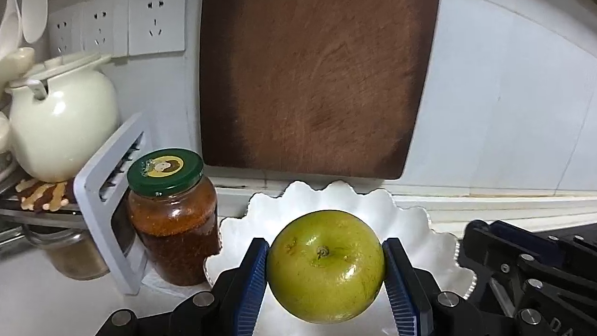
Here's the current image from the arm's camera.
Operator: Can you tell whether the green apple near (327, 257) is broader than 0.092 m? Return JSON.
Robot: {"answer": false}
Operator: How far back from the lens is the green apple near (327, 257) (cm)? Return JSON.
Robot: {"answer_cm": 9.9}
